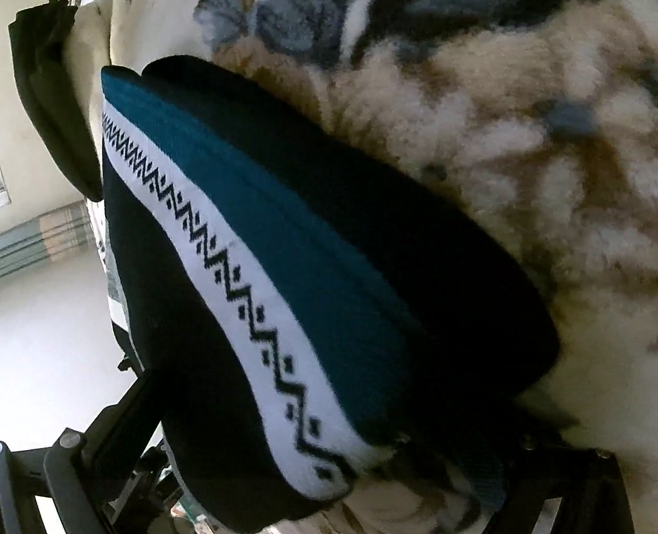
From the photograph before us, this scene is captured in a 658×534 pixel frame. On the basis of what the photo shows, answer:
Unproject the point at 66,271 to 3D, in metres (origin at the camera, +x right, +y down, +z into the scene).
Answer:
(-1.558, 0.012, 1.396)

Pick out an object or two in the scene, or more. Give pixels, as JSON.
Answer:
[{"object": "garment", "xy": [279, 288]}]

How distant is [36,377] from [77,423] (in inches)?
13.83

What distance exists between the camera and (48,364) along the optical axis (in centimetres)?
114.3

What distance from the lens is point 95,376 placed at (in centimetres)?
127.3

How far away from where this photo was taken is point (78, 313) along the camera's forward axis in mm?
1351

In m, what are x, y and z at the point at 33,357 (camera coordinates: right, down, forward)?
(-1.615, 0.494, 1.100)

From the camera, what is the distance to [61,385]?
1141mm

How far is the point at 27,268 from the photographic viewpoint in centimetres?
119.1

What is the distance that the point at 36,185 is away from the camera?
3.377 feet

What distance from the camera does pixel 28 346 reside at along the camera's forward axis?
1.10 metres

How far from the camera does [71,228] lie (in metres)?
1.28
